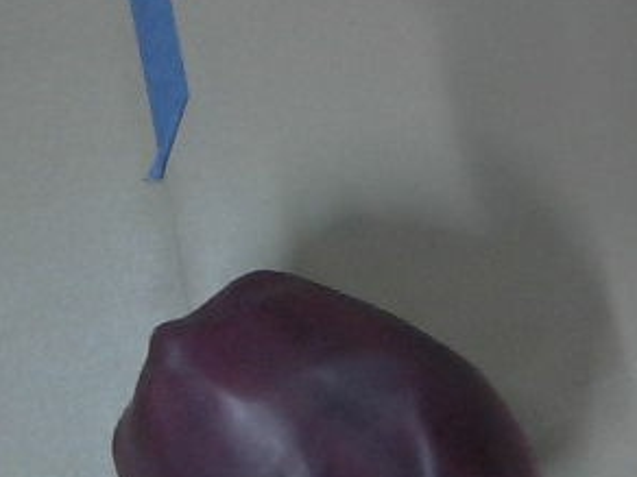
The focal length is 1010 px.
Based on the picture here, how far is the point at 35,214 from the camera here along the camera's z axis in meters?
0.253

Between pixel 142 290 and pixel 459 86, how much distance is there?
0.091 meters

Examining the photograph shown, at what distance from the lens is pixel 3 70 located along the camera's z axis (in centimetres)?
25.1

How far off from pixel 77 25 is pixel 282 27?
50mm

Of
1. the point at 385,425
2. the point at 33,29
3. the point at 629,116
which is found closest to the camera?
the point at 385,425

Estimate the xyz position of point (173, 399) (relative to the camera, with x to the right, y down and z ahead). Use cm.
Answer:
(-2.8, 3.1, 20.4)

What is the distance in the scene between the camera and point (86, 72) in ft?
0.808

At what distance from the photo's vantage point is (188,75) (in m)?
0.242

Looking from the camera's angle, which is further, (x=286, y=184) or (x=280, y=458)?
(x=286, y=184)

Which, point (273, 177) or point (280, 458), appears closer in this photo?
point (280, 458)

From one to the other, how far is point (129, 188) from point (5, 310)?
0.044 m

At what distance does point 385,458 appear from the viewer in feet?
0.628

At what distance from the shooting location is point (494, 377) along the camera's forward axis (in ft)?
0.775

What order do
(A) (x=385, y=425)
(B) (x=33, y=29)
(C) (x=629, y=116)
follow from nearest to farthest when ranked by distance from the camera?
(A) (x=385, y=425) < (C) (x=629, y=116) < (B) (x=33, y=29)

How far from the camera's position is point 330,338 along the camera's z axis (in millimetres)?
201

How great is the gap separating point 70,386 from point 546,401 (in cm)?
11.5

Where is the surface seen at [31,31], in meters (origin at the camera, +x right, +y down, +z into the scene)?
(-0.068, -0.050, 0.248)

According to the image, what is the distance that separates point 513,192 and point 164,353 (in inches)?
3.36

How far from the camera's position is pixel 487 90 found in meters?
0.228

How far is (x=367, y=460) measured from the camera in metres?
0.192

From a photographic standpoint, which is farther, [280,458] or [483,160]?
[483,160]

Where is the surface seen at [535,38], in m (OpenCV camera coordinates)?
(0.049, -0.046, 0.224)

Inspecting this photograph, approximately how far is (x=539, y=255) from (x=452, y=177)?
0.027 meters
